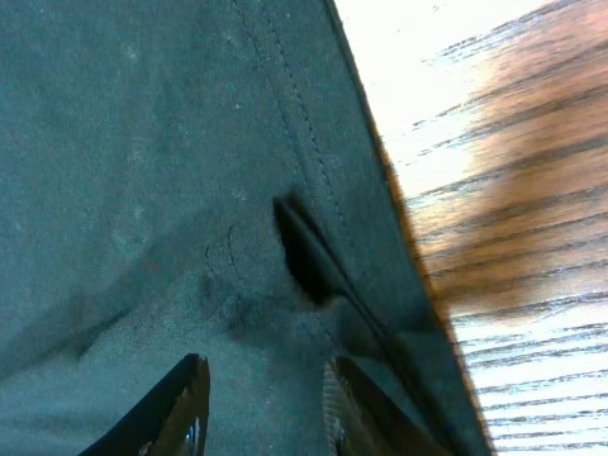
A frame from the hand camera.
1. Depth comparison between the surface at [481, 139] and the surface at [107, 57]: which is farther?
the surface at [107, 57]
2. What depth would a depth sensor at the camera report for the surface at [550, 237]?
around 9.2 cm
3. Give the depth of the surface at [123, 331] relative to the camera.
around 14.3 cm
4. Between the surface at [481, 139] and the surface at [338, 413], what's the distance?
around 6.5 cm
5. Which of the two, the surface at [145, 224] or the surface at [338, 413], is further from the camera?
the surface at [145, 224]
